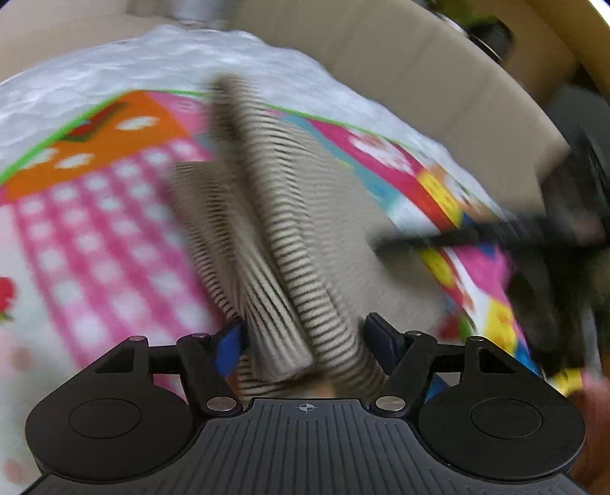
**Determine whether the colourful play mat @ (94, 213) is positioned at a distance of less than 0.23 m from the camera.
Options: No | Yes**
Yes

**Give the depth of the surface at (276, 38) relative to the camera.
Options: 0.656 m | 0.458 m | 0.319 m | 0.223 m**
0.656 m

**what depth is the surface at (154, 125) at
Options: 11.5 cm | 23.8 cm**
23.8 cm

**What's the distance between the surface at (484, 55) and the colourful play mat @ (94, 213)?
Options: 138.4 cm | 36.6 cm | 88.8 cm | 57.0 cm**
88.8 cm

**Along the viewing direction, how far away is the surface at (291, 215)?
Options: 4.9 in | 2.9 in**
4.9 in

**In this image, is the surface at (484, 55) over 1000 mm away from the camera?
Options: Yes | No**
No

